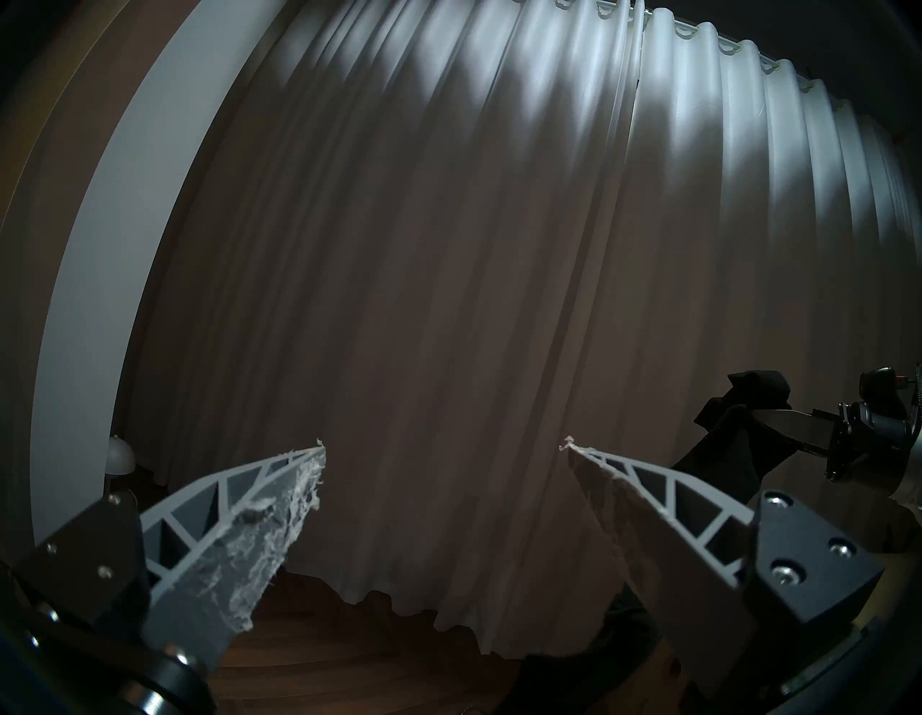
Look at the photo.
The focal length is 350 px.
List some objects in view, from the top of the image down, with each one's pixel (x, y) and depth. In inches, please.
1. beige curtain: [439, 244], 49.7 in
2. white lamp: [121, 460], 38.8 in

